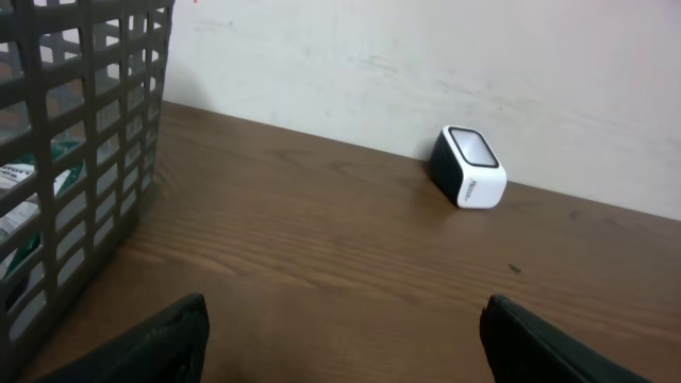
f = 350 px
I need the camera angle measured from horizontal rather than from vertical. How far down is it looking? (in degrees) about 31 degrees
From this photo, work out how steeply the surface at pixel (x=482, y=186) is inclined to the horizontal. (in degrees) about 84 degrees
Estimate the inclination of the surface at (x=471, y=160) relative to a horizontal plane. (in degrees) about 15 degrees
